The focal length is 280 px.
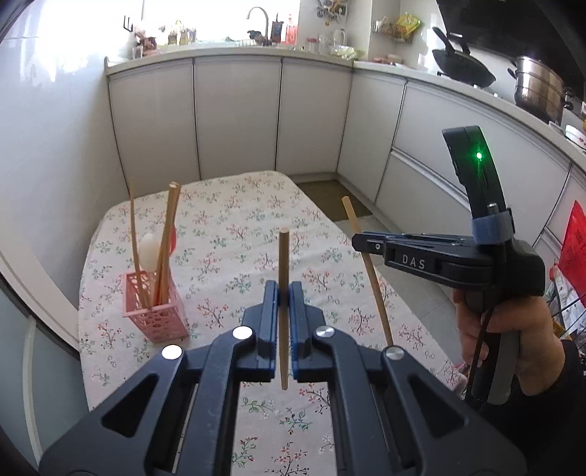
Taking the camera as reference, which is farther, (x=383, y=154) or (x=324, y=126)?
(x=324, y=126)

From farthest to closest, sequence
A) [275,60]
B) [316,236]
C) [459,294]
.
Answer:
[275,60] → [316,236] → [459,294]

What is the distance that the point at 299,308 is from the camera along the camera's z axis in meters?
0.084

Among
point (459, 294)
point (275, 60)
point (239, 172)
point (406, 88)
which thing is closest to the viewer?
point (459, 294)

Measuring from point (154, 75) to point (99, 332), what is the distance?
0.947 metres

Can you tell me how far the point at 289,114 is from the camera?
100.7 centimetres

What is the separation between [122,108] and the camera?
25.57 inches

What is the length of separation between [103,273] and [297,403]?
44.1 centimetres

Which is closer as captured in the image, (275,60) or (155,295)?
(155,295)

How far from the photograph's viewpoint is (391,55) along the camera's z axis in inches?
43.31

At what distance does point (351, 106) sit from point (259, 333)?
1279 millimetres

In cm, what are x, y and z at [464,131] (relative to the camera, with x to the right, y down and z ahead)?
(11.4, -6.8, 10.5)

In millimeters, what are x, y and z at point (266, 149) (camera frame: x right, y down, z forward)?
(-130, -448, 1094)

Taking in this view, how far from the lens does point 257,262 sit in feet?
1.472

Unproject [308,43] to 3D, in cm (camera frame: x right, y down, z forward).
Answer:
(13.1, -135.1, 115.0)

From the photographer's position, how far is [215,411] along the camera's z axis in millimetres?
38

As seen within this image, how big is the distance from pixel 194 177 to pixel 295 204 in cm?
67.6

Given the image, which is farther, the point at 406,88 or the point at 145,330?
the point at 406,88

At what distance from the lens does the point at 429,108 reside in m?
0.649

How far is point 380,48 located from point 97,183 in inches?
70.40

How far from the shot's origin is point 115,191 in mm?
748

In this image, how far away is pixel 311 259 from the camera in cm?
46.2

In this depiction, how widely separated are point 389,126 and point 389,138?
5.5 centimetres
